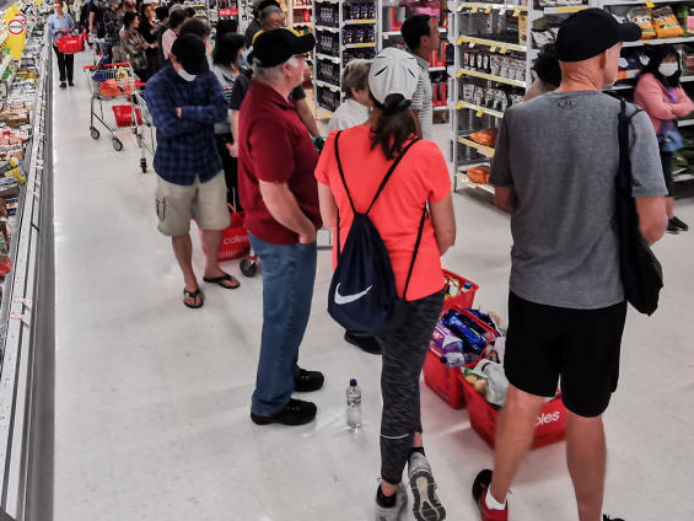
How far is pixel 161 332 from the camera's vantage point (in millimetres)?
4934

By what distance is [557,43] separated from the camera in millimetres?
2308

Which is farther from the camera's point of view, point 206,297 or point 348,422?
point 206,297

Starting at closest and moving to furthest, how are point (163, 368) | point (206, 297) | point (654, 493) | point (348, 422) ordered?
point (654, 493), point (348, 422), point (163, 368), point (206, 297)

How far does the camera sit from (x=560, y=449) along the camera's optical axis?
348cm

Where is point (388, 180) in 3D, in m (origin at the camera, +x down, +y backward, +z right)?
(-0.27, -2.53, 0.14)

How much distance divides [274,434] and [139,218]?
13.1 ft

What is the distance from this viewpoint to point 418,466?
310 centimetres

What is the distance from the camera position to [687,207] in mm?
6775

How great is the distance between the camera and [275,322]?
353 cm

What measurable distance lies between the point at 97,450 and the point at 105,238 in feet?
10.8

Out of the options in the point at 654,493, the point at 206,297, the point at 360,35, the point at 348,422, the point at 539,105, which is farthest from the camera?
the point at 360,35

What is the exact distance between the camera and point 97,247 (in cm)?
655

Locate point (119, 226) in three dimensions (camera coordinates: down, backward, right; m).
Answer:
(-0.31, -7.06, -1.97)

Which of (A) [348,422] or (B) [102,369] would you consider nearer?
(A) [348,422]

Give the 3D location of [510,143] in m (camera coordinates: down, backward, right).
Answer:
(-0.38, -2.46, 0.53)

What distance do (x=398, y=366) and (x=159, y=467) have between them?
1389mm

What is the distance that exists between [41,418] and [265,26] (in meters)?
3.38

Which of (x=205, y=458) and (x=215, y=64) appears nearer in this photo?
(x=205, y=458)

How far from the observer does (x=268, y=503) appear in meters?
3.29

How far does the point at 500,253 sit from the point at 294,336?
2760 mm

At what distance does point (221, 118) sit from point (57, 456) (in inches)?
82.7

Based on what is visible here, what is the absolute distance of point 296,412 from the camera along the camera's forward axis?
379 centimetres
